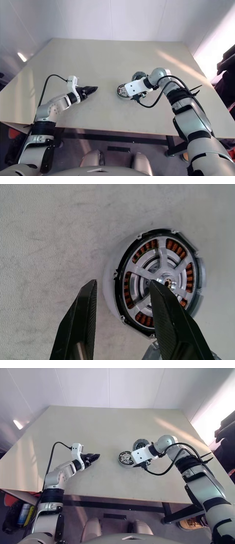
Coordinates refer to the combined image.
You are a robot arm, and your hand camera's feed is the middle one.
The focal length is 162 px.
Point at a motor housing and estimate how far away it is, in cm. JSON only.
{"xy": [113, 287], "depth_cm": 13.7}
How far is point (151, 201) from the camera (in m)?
0.172
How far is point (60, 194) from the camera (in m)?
0.140
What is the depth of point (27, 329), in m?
0.133
